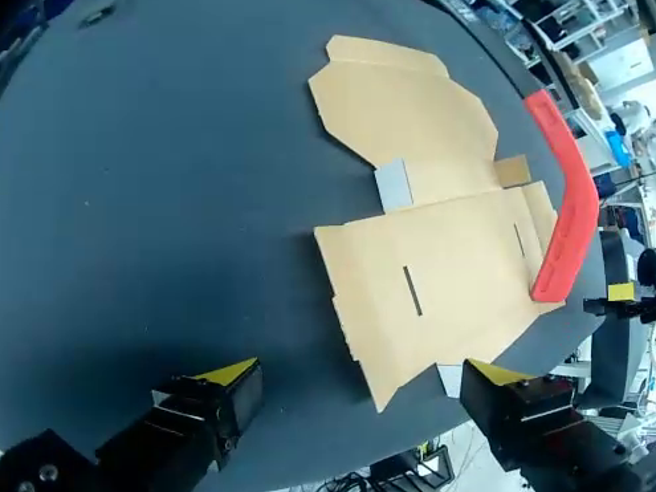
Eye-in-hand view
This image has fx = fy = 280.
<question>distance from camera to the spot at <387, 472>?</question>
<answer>788 mm</answer>
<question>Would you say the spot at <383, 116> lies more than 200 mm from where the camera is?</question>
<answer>yep</answer>
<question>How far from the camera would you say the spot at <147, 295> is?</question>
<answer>161 mm</answer>
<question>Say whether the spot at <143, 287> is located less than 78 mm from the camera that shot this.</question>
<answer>nope</answer>
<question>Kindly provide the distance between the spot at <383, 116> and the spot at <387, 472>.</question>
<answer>1136 mm</answer>
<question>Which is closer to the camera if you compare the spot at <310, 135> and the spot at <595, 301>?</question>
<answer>the spot at <310, 135></answer>
